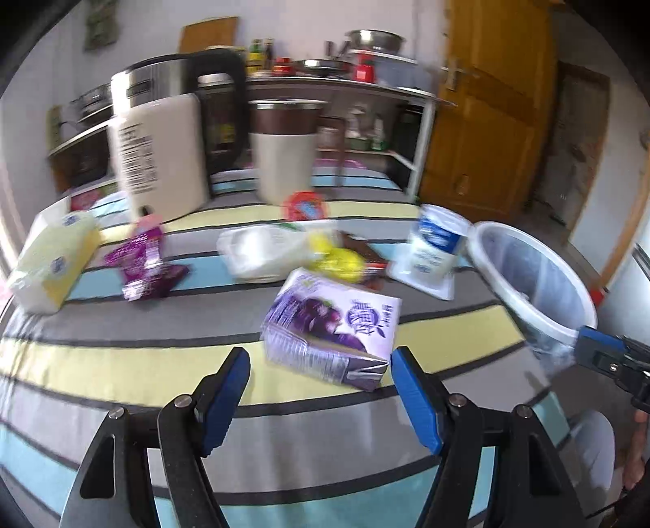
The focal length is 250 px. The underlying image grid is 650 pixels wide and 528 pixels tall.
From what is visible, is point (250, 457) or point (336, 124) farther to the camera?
point (336, 124)

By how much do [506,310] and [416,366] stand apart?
0.179m

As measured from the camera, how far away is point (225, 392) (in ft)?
0.271

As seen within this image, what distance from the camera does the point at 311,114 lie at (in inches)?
9.40

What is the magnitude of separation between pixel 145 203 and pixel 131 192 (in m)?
0.027

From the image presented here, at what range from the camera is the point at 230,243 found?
182 millimetres

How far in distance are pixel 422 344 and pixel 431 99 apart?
984mm

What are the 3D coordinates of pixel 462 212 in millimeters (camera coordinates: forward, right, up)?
(1212, 789, 403)

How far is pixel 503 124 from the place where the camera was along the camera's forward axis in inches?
32.93

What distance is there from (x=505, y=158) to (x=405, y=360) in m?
1.501

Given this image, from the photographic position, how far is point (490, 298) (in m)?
0.210

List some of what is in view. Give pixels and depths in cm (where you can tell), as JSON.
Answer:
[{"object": "tissue pack", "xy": [53, 260]}, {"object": "red lid", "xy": [307, 205], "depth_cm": 24.7}, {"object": "purple wrapper", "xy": [142, 264], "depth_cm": 16.3}, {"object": "yellow wrapper", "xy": [336, 255], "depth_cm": 16.6}, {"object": "upturned white tub", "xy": [434, 247], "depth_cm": 18.5}, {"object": "purple drink carton", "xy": [333, 325], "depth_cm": 13.3}]

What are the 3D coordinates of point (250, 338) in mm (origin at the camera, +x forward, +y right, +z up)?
(163, -49, -37)

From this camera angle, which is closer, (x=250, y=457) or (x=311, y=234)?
(x=250, y=457)

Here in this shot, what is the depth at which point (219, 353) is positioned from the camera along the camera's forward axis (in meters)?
0.152

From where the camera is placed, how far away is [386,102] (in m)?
1.041

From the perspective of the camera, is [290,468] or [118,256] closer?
[290,468]

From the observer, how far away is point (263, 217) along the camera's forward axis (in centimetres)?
28.6
